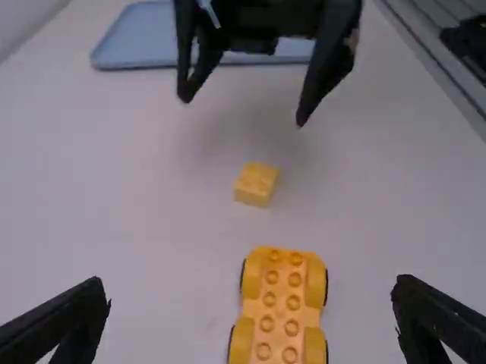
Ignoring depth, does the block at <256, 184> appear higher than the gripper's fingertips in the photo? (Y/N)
Y.

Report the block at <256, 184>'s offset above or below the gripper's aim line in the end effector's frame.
46 mm down.

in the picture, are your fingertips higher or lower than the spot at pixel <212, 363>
Higher.

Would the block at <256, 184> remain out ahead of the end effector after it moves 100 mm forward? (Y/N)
Y.

